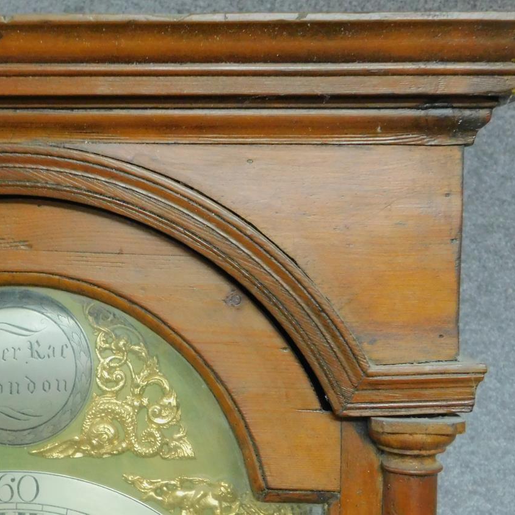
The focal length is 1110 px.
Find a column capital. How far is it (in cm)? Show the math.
Location: (414, 442)
Endpoints: (379, 446), (464, 431)
Apparent size = sqrt((464 - 379)**2 + (446 - 431)**2) = 86 px
Actual size ~ 3.9 cm
Distance from the camera = focal length * actual size / apparent size = 1110 * 3.9 / 86 = 50.3 cm
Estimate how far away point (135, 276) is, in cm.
51.5
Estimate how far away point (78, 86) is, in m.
0.49
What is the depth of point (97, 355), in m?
0.53
